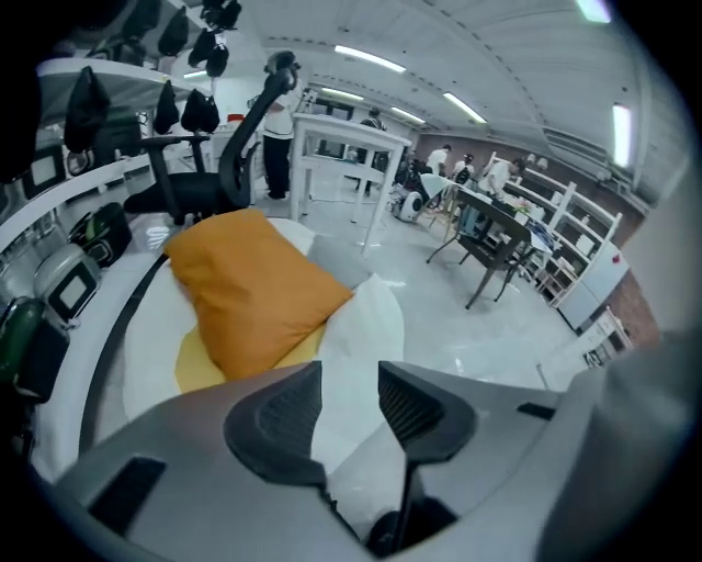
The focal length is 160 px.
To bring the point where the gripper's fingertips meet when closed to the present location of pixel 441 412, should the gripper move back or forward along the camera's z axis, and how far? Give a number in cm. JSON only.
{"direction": "back", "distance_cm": 5.6}

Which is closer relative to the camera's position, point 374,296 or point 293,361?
point 293,361

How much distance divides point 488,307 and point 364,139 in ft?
5.011

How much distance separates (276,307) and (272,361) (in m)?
0.124

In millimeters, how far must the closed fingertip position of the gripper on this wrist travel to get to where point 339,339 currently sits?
323

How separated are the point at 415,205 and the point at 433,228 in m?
0.596

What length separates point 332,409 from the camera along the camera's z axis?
30.1 centimetres

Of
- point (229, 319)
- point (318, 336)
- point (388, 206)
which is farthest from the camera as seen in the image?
point (388, 206)

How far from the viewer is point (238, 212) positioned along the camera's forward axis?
51.3 centimetres

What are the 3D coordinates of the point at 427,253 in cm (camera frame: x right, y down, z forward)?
(80.6, -30.0, 162.0)

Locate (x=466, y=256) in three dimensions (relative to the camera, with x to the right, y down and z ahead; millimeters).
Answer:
(1266, -277, 1571)

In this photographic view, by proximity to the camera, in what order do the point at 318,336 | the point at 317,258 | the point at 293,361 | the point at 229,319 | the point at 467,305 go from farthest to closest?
1. the point at 467,305
2. the point at 317,258
3. the point at 318,336
4. the point at 293,361
5. the point at 229,319

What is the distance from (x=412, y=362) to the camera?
26.96 inches

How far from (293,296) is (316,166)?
2.465 feet

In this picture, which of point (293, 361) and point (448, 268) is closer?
point (293, 361)

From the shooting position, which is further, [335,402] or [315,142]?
[315,142]

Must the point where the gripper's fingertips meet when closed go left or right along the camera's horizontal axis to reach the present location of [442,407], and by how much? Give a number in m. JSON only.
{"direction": "right", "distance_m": 0.030}

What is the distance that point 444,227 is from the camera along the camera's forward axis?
270.3cm

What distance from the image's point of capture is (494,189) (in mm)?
1752

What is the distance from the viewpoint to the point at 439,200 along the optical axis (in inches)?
73.50

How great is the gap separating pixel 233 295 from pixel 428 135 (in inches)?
305.21

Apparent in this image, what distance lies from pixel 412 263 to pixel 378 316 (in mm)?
1032

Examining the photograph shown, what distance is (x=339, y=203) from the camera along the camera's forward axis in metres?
2.176

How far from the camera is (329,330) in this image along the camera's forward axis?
17.22 inches

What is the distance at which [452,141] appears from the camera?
3.984 metres

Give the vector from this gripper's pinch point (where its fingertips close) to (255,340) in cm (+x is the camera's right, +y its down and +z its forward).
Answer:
(-20.9, 7.3, 20.7)

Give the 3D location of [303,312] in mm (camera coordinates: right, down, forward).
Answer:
(-115, 76, 403)
